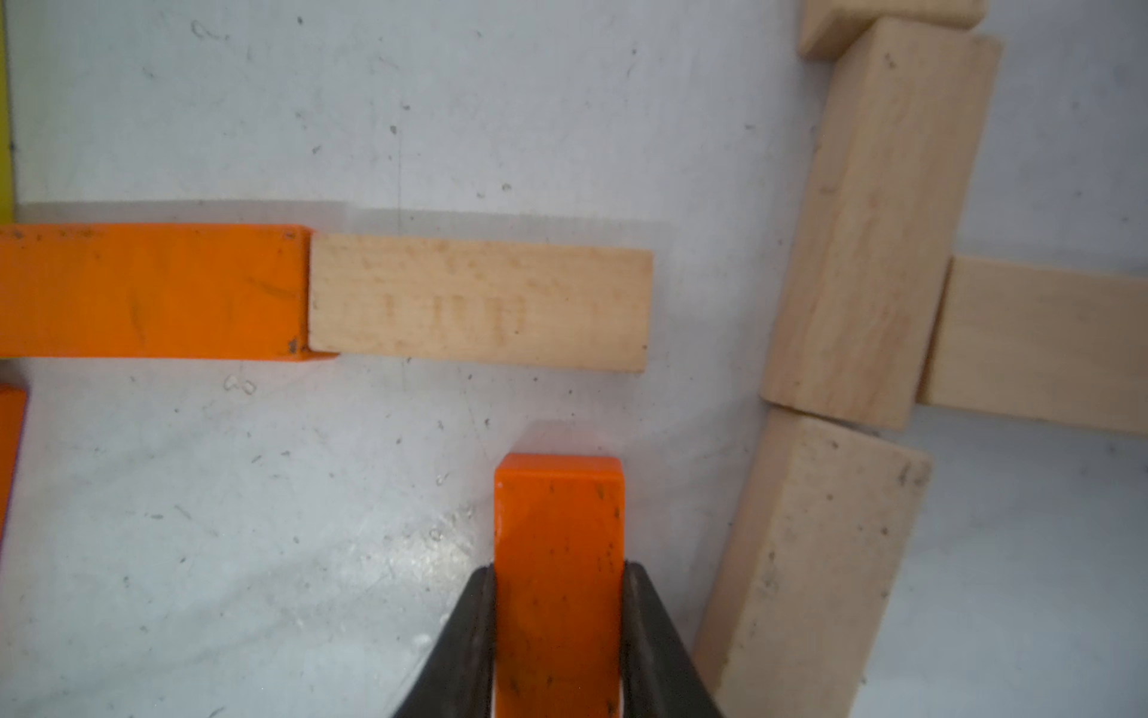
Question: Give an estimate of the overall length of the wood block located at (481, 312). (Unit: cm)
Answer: 7.6 cm, roughly.

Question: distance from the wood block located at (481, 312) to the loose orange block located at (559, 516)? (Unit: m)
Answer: It's about 0.044 m.

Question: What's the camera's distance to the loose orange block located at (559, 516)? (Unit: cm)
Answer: Around 8.5 cm.

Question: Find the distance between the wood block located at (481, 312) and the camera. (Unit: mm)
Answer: Around 89 mm.

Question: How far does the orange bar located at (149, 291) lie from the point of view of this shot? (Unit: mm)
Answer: 92 mm, roughly.

